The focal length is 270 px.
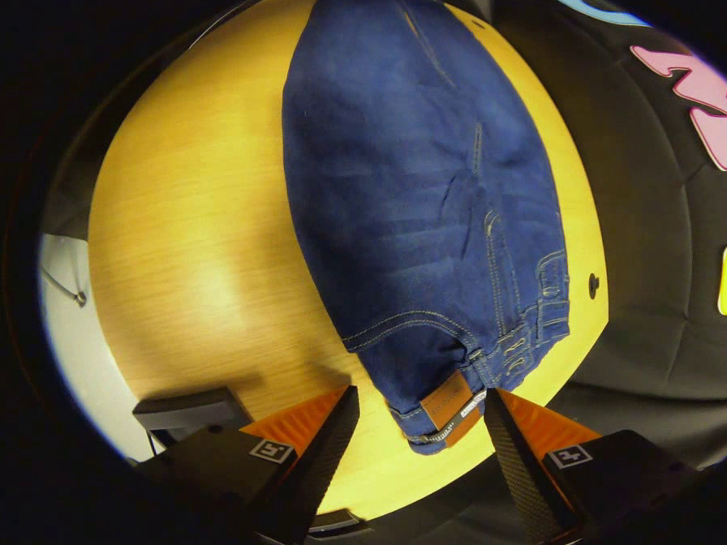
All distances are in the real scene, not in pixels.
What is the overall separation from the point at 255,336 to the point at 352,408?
6.7 centimetres

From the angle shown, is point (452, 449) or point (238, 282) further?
point (452, 449)

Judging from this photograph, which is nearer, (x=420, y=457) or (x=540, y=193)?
(x=420, y=457)

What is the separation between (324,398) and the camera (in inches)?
4.84

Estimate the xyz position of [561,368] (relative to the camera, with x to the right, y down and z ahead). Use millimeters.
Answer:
(277, 161, 268)

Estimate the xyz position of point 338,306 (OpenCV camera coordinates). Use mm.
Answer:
(-13, 20, 136)

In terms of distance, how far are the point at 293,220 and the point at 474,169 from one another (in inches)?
6.18

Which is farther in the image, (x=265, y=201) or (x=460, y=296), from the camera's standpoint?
(x=460, y=296)

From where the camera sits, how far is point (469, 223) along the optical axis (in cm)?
17.4

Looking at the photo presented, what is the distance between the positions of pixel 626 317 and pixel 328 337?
0.653 metres

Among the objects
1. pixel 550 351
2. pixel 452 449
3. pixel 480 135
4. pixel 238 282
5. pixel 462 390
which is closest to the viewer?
pixel 238 282

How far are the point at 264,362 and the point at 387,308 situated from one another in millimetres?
77

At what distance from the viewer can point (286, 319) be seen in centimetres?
13.3

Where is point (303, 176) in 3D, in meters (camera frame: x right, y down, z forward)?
(-0.036, -0.061, 0.136)

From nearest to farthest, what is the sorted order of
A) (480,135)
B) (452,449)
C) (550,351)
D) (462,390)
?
(462,390) < (452,449) < (480,135) < (550,351)

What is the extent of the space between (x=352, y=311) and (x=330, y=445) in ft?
0.258

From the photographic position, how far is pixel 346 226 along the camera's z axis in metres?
0.141

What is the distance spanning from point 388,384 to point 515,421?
0.076m

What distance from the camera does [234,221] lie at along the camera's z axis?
0.126 metres

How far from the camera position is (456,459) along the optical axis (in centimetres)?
17.2

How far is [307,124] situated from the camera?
0.451ft

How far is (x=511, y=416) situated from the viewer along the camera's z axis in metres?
0.088

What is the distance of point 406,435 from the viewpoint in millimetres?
143
